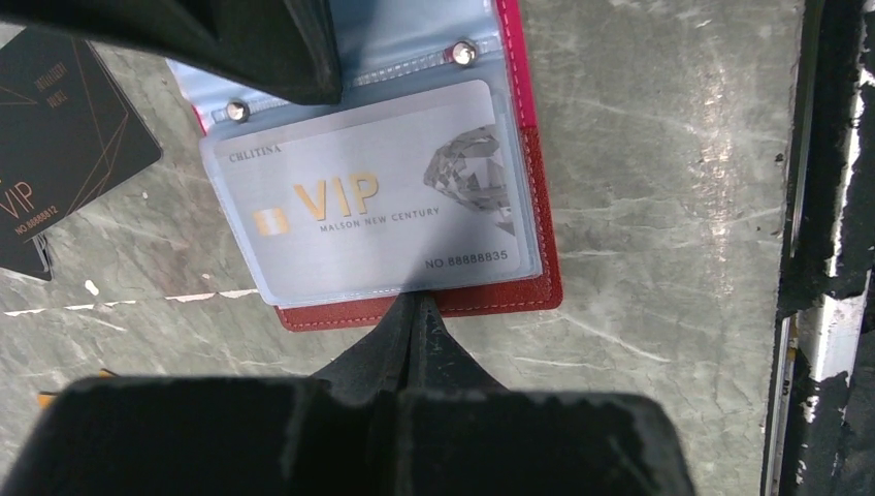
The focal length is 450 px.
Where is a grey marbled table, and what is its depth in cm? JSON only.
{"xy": [672, 207], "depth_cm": 12.6}
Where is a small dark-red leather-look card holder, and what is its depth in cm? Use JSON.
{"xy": [544, 233], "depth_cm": 13.1}
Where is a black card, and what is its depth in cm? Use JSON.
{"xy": [63, 135], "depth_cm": 15.7}
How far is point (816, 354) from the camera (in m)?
0.134
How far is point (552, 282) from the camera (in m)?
0.139
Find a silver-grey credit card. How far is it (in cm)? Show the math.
Pixel: (383, 202)
Opposite edges: (350, 110), (391, 292)
Size in pixels = sqrt((391 - 350)^2 + (292 - 110)^2) = 187 px
Actual size: about 5.6 cm
Distance = focal length * actual size / size in pixels = 450 * 5.6 / 187 = 13.5 cm
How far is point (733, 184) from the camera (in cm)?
12.0
